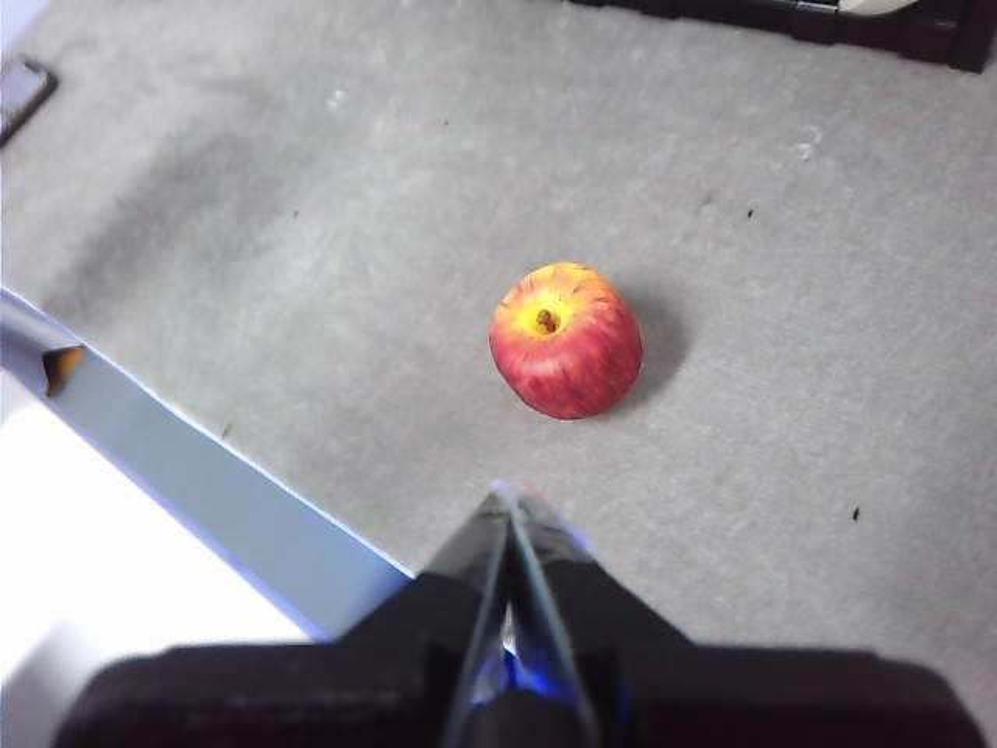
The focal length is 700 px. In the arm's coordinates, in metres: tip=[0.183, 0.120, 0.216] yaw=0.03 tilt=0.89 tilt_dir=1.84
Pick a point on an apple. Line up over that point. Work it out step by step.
Apple: at (566, 334)
Going straight down, the gripper lands at: (637, 646)
Gap right in the picture ≈ -0.014 m
Gap up in the picture ≈ 0.122 m
Picture right, in the arm's axes = (cos(yaw), sin(yaw)) = (cos(0.03), sin(0.03)) = (1.000, 0.030)
Picture up, in the arm's axes = (-sin(yaw), cos(yaw)) = (-0.030, 1.000)
Move = gap right · picture right + gap up · picture up = -0.014 · (1.000, 0.030) + 0.122 · (-0.030, 1.000) = (-0.018, 0.122) m
Goal = tip + move = (0.183, 0.120) + (-0.018, 0.122) = (0.165, 0.242) m
Distance to move = √((-0.018)² + 0.122²) = 0.123 m
Lined up already (within 0.02 m)? 0.123 ≥ 0.02, so no
